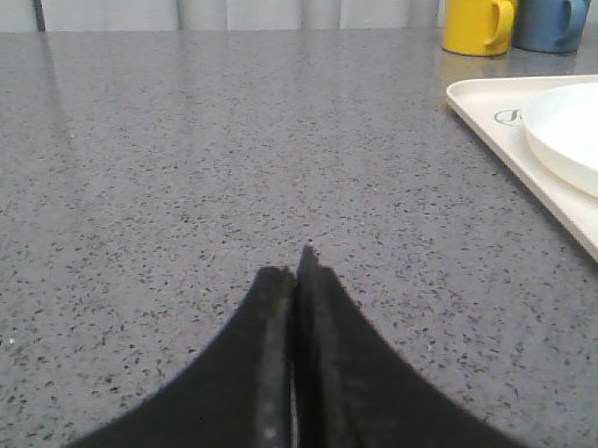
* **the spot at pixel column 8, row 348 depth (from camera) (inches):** 8
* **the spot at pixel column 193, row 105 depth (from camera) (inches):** 17
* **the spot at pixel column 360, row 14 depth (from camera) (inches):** 26
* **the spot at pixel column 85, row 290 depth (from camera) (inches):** 9
